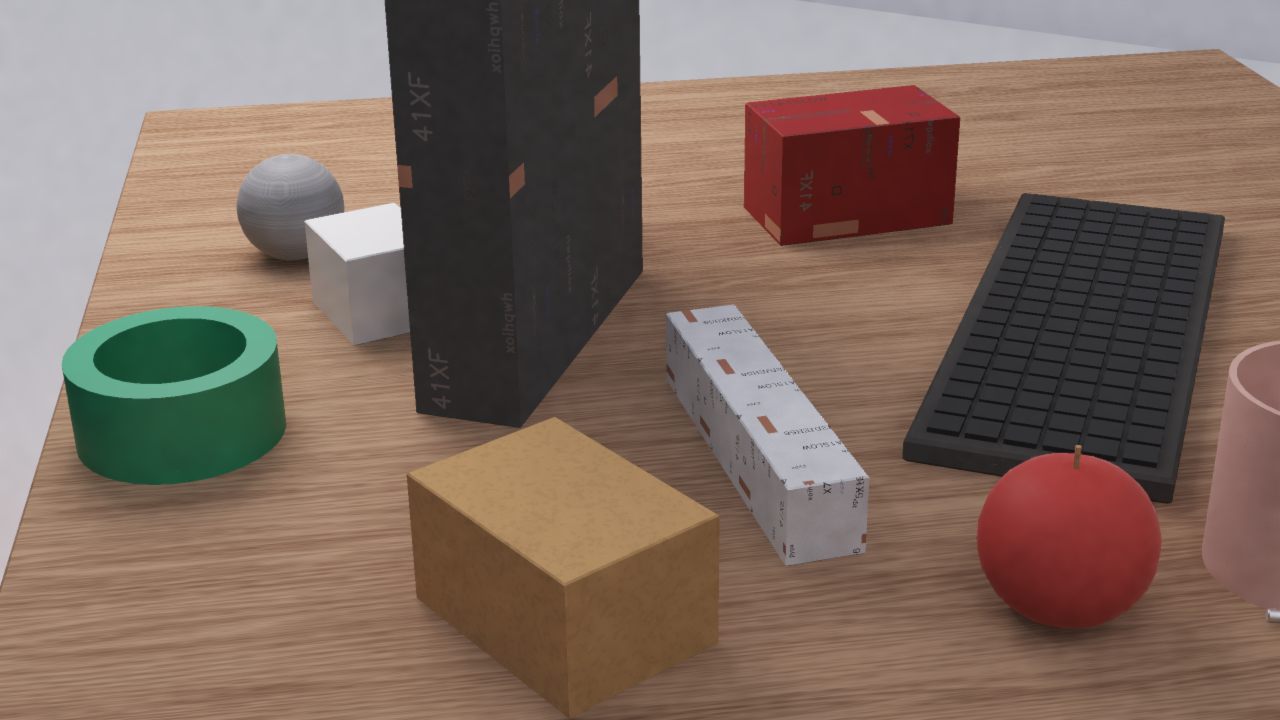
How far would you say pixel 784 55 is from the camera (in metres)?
3.764

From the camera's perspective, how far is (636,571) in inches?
27.28

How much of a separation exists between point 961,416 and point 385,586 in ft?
0.994

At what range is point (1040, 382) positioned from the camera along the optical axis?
0.917 metres

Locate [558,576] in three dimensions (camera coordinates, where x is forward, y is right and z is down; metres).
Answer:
(0.674, -0.031, 0.083)

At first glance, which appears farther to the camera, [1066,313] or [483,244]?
[1066,313]

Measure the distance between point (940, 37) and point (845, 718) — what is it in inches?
131.43

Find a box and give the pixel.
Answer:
(565, 562)

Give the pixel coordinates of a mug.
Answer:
[1248, 482]

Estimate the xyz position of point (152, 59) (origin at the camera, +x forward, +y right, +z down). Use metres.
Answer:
(3.794, -1.050, -0.647)

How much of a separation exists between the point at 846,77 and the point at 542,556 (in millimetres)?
848

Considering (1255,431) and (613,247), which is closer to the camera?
(1255,431)

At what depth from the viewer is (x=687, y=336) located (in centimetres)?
91.6

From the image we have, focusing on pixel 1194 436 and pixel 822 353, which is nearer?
pixel 1194 436

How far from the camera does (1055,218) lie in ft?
3.677

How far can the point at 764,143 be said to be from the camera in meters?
1.130

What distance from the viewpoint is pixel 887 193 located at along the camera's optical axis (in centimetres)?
113.4

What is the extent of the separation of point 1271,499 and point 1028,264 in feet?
1.106

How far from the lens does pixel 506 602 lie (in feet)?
2.330
